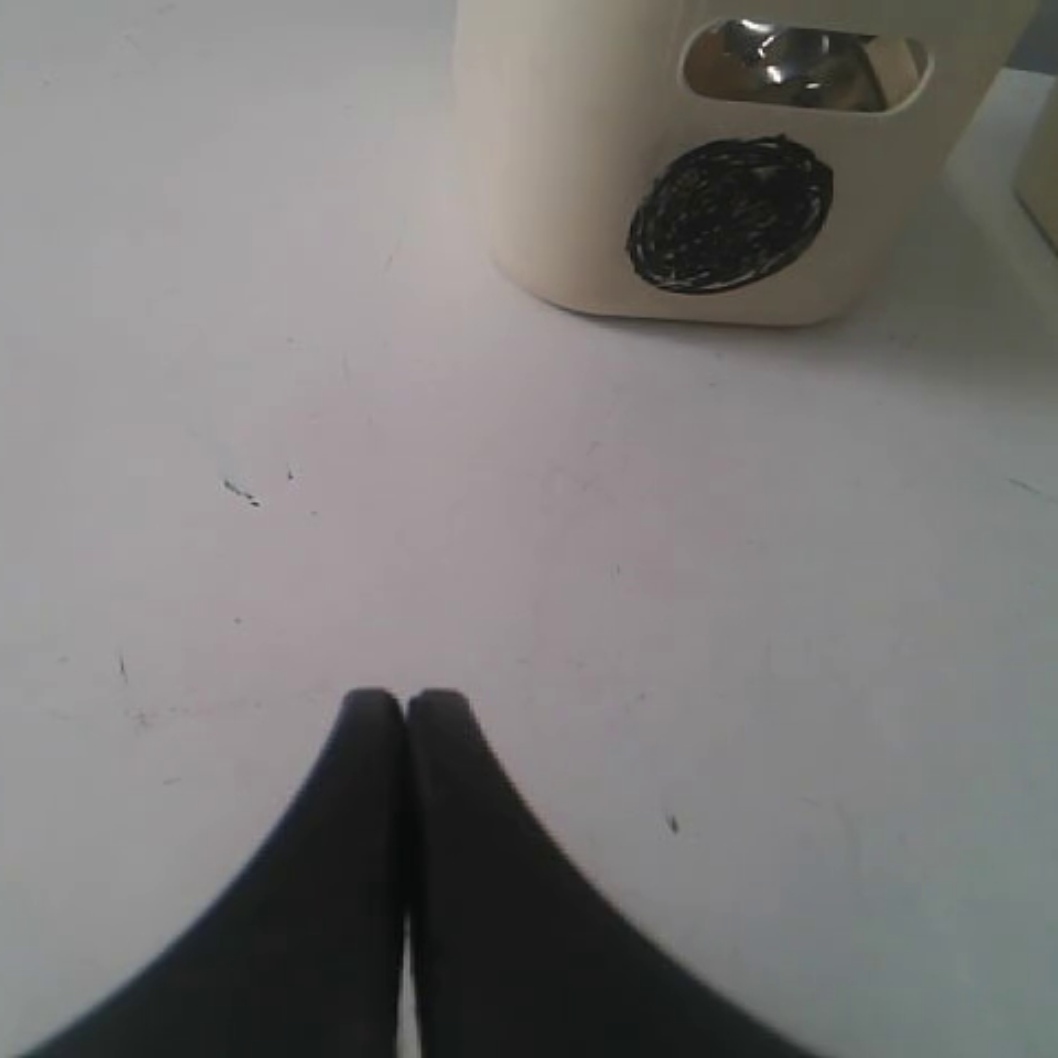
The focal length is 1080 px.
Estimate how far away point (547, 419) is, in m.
0.367
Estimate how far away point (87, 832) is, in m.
0.238
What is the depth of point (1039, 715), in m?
0.298
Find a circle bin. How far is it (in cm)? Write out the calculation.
Location: (684, 159)
Opposite edges: (468, 162), (944, 162)
Span in pixels = 944 - 468 = 476 px
True span: about 16.9 cm
Depth = focal length * true span / span in pixels = 1080 * 16.9 / 476 = 38.3 cm
